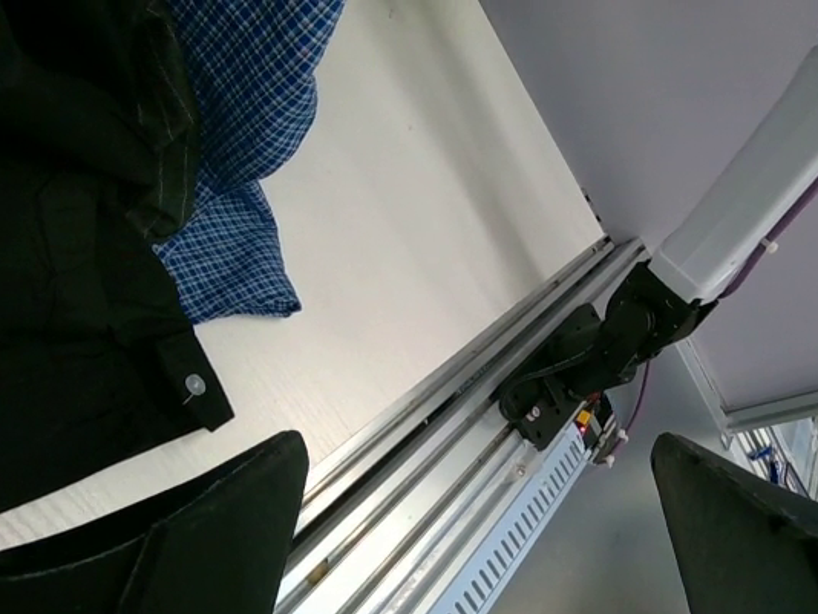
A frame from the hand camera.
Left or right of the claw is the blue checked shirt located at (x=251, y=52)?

I'd say left.

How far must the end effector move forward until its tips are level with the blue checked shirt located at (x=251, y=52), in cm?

Estimated 18.8 cm.

